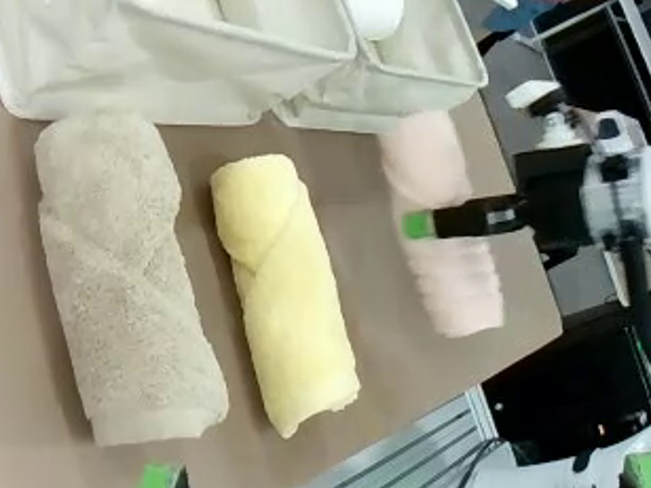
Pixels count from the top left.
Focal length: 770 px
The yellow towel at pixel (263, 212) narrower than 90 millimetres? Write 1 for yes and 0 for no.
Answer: 1
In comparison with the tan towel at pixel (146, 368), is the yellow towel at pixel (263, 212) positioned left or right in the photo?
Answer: right
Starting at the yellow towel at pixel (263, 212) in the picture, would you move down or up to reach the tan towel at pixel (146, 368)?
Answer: down
